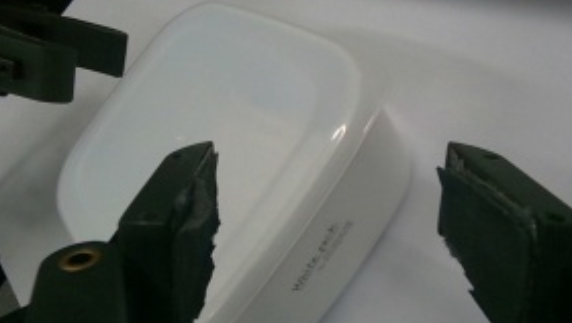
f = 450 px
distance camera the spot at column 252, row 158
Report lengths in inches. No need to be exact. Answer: 6 inches
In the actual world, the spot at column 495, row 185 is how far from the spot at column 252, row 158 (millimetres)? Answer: 79 millimetres
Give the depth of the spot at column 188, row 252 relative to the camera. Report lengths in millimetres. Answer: 77 millimetres
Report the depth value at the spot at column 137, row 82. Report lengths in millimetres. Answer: 196 millimetres
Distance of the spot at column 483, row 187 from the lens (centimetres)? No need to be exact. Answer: 8 centimetres
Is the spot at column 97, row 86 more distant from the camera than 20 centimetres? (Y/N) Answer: Y
